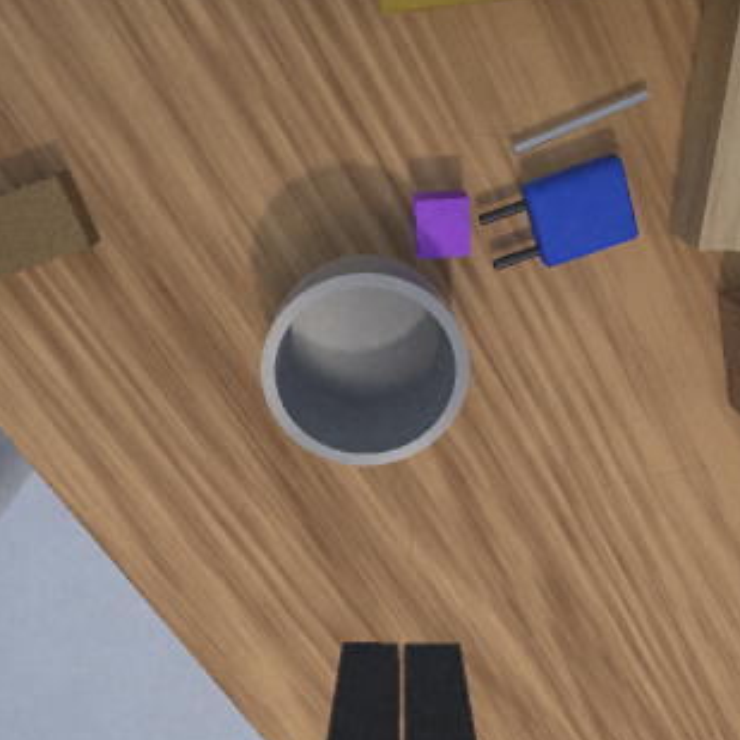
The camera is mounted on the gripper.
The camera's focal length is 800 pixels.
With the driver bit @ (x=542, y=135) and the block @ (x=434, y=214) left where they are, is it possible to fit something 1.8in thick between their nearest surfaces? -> Nope
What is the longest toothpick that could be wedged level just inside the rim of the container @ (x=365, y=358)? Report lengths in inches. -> 2.7in
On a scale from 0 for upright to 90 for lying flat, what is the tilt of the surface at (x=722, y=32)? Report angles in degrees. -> 0°
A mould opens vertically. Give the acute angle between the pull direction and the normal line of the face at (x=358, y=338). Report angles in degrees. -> 0°
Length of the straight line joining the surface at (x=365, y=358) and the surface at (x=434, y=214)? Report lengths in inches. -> 2.7in
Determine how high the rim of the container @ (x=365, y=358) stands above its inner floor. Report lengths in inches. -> 1.5in
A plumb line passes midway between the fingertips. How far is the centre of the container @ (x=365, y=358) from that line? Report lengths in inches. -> 0.5in
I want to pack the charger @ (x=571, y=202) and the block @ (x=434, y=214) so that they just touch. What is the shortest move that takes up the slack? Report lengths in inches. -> 0.2in
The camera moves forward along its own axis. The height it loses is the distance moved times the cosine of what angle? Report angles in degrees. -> 23°
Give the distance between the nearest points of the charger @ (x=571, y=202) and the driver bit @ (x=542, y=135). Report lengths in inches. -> 0.4in
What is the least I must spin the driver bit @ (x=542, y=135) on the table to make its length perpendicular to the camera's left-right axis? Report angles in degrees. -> 69°
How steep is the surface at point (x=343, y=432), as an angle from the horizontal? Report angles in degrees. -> 87°
